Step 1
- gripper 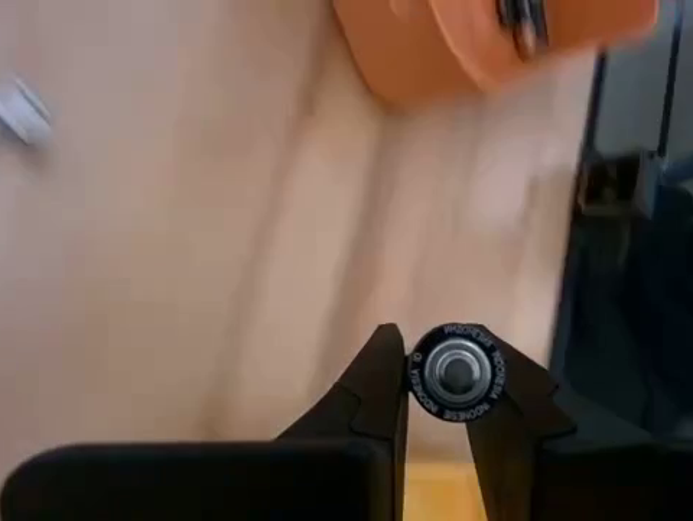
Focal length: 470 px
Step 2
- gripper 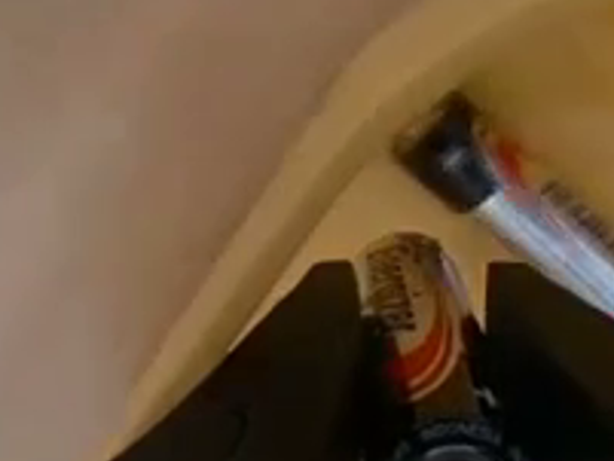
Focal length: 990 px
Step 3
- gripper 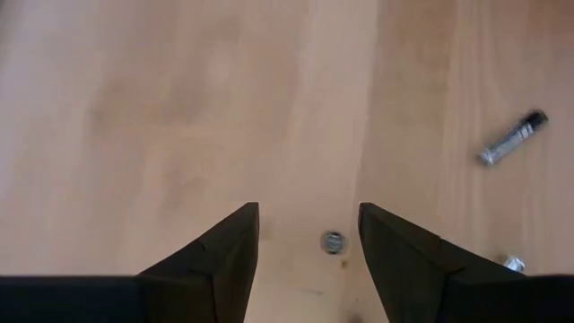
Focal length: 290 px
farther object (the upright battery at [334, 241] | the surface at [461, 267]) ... the upright battery at [334, 241]
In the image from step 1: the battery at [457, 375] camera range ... 3 inches
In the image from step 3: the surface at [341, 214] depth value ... 7 inches
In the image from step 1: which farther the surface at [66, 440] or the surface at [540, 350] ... the surface at [540, 350]
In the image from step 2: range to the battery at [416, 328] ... 4 inches
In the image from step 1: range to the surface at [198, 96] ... 8 inches
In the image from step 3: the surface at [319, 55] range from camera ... 8 inches
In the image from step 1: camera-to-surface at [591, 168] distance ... 14 inches
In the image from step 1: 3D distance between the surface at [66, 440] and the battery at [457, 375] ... 7 inches
